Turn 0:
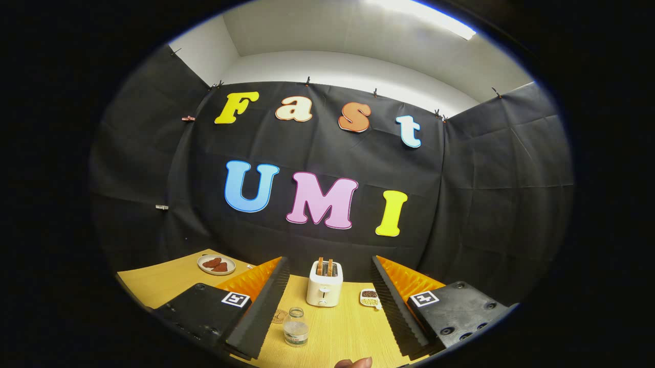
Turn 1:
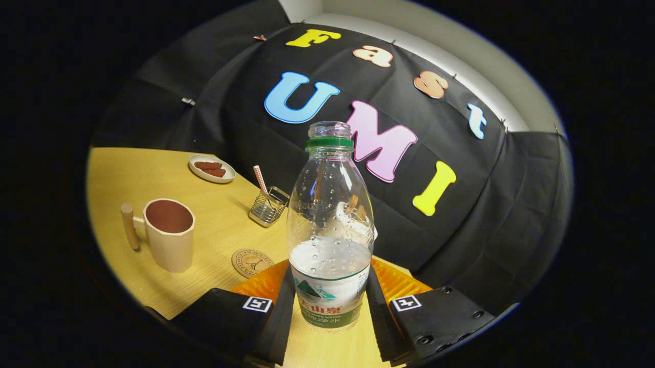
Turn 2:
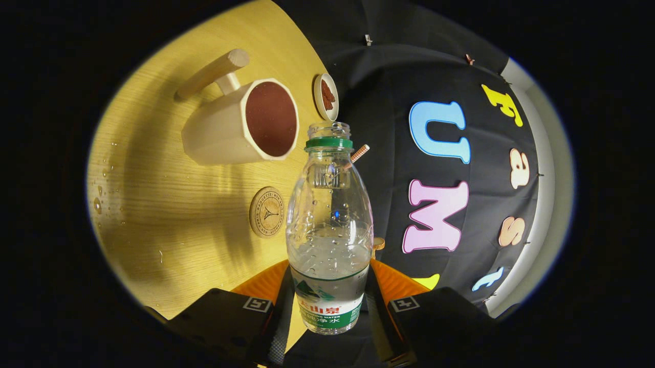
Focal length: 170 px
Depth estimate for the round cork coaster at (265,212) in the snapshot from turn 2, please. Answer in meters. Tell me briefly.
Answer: Roughly 0.255 m from the viewpoint.
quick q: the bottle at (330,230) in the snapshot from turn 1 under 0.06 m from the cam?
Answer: No
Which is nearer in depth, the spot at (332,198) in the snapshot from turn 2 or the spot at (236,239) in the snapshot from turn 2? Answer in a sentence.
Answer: The spot at (332,198) in the snapshot from turn 2 is closer to the camera.
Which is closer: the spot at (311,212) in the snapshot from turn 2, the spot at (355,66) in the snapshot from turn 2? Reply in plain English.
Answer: Looks like the spot at (311,212) in the snapshot from turn 2.
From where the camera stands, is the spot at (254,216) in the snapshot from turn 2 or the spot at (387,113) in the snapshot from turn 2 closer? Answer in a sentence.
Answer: The spot at (254,216) in the snapshot from turn 2 is the nearer one.
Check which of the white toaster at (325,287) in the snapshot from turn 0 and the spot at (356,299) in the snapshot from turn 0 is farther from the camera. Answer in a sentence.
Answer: That would be the spot at (356,299) in the snapshot from turn 0.
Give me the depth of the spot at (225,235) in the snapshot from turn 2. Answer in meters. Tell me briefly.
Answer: Roughly 0.177 m from the viewpoint.
